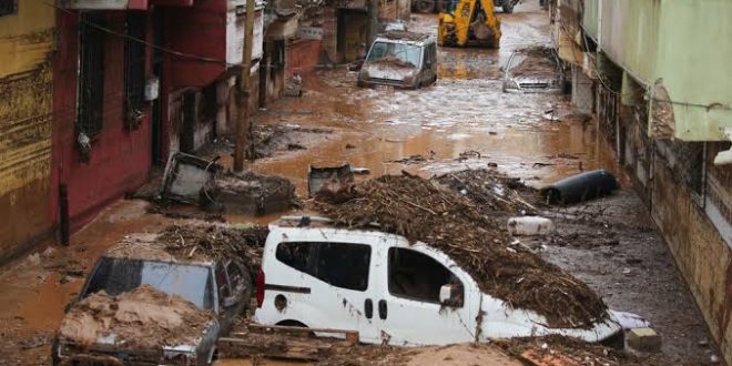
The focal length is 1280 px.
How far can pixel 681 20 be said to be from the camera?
11422mm

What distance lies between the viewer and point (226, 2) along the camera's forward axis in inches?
890

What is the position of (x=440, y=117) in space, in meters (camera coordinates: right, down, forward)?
(2.09, -1.84, 35.66)

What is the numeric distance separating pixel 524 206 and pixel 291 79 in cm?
1855

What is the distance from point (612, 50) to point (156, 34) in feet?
32.2

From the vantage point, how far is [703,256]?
15.2 m

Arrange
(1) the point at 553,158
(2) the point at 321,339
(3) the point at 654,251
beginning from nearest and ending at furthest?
(2) the point at 321,339 → (3) the point at 654,251 → (1) the point at 553,158

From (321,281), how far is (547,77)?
2904 centimetres

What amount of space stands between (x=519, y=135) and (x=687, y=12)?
21.0m

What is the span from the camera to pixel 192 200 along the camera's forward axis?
2162cm

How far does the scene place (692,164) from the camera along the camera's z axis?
1605 centimetres

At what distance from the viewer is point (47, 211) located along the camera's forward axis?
58.7ft

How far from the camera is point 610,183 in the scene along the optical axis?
23.6 meters

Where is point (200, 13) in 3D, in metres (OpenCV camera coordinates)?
(-2.99, -3.05, 23.00)

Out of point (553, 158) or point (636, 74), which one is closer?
point (636, 74)

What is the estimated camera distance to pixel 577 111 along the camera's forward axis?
1428 inches

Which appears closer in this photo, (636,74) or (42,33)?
(636,74)

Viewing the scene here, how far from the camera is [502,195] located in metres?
22.2

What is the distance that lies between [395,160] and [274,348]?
17.1m

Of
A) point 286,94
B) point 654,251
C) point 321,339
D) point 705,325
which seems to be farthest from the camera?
point 286,94

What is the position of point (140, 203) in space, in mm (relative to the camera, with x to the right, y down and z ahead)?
(-3808, 346, 21547)

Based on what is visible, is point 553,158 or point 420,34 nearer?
point 553,158

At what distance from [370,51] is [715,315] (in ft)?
90.3
